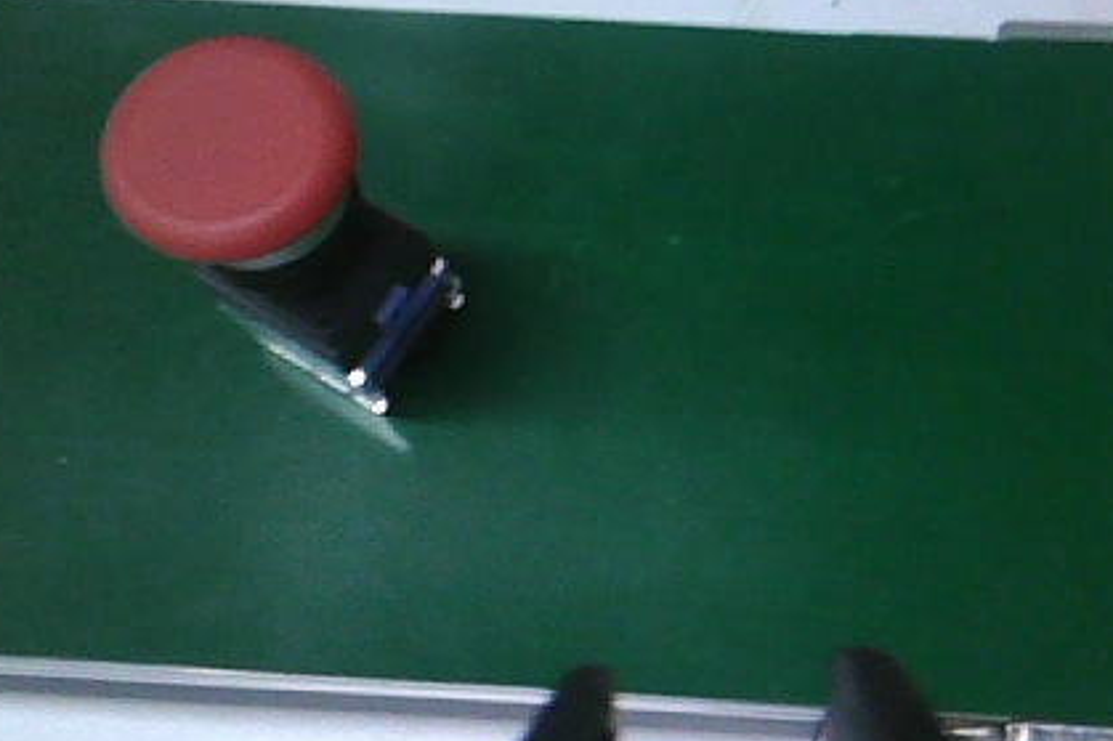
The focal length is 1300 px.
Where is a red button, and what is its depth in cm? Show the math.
Location: (232, 142)
Edge pixels: (102, 150), (357, 150)
Span in pixels = 357 - 102 = 255 px
True span: about 3.6 cm
Depth = focal length * true span / span in pixels = 1300 * 3.6 / 255 = 18.4 cm
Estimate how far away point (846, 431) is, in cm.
25.4
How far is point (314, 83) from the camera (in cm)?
19.5
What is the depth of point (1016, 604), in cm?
24.3
